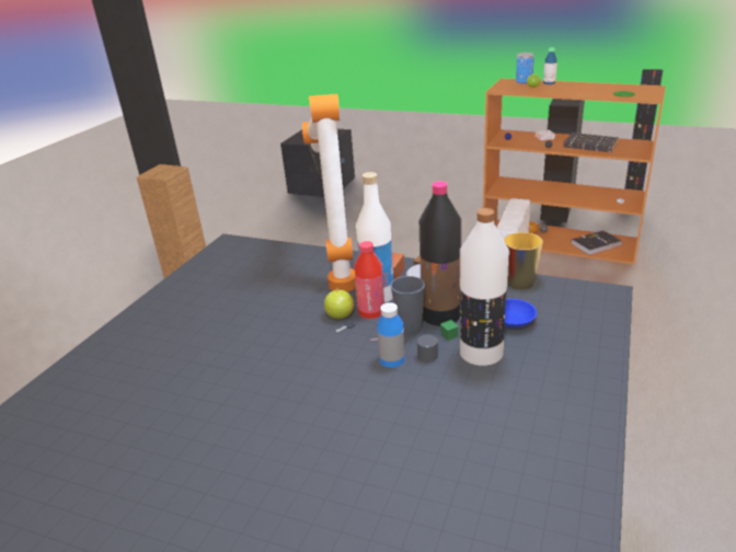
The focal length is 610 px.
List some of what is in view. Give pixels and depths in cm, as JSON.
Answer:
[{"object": "bottle", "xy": [369, 282], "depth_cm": 132.3}, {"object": "cup", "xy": [409, 302], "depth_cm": 125.1}, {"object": "block", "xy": [449, 330], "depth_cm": 126.6}]

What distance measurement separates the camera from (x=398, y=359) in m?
1.210

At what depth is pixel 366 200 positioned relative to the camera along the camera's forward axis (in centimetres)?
132.1

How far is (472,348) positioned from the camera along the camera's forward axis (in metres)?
1.189

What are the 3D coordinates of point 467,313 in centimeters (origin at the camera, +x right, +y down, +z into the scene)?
(18.9, 7.2, 115.9)

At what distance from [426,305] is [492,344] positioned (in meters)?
0.193

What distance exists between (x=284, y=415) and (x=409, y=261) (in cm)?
60.7

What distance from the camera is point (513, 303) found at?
134.6cm

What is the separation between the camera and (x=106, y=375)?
1265 mm

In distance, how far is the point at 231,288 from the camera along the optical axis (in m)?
1.529

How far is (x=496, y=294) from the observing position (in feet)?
3.680

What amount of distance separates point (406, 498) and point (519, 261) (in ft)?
2.122

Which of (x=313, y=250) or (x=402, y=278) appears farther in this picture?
(x=313, y=250)

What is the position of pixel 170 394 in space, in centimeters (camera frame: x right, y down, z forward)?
(-37.7, 22.8, 119.6)

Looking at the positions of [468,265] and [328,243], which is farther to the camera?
[328,243]

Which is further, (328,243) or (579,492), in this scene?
(328,243)

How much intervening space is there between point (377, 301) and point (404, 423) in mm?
343

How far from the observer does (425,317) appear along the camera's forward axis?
4.386 feet
